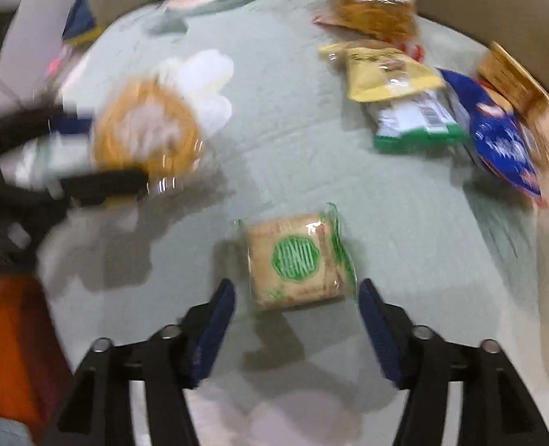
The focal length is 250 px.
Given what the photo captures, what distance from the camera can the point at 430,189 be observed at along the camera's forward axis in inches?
5.75

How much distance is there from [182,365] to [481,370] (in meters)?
0.095

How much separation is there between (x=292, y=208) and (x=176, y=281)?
0.088 m

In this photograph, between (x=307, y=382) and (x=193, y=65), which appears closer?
(x=307, y=382)

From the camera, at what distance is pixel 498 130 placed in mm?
105

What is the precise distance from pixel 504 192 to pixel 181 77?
302 mm

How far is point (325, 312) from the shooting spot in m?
0.136

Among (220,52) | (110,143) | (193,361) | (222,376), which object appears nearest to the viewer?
(193,361)

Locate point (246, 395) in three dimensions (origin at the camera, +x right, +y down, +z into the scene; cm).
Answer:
(-2.0, 10.7, 12.8)

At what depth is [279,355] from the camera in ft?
0.435

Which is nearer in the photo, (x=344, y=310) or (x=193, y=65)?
(x=344, y=310)

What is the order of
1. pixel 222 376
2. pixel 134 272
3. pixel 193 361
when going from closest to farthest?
pixel 193 361 < pixel 222 376 < pixel 134 272

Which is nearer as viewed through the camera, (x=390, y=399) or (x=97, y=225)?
(x=390, y=399)

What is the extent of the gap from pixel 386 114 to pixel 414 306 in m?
0.122

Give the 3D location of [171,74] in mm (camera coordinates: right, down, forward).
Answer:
(-102, -142, 196)

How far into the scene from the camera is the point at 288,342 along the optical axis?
134mm

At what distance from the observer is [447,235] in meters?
0.137

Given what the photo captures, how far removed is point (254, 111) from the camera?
0.570 ft

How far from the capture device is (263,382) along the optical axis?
12.9cm

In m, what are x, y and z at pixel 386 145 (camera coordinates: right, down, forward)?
(0.069, -0.049, 0.141)

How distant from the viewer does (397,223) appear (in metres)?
0.143

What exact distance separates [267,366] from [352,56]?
0.679 ft
